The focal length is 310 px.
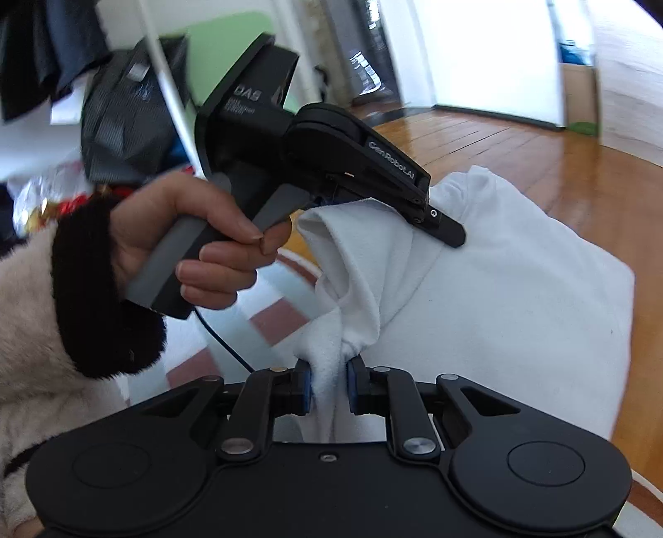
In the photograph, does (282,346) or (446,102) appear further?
(446,102)

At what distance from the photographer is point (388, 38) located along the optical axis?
1264mm

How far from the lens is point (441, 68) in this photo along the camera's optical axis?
1.114 m

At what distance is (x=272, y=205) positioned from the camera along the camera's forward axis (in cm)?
17.9

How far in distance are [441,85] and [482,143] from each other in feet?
2.391

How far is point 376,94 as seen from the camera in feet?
6.247

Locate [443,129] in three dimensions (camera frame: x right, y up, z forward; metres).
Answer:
(0.413, 0.555, 0.926)

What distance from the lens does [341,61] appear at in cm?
192.2

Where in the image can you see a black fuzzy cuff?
(99, 289)

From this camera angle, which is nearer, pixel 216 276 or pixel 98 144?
pixel 216 276

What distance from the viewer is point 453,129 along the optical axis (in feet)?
2.979

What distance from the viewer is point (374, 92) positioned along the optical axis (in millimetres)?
1912

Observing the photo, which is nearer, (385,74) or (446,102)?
(446,102)

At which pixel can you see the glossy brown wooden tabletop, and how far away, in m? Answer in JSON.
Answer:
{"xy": [538, 157], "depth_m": 0.596}

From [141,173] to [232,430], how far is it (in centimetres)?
80.8

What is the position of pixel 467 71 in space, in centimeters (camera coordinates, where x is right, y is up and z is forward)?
(61.7, 94.4, 99.7)

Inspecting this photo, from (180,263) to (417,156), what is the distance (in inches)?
29.12

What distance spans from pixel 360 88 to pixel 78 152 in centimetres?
207.8

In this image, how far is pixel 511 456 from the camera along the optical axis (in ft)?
0.158
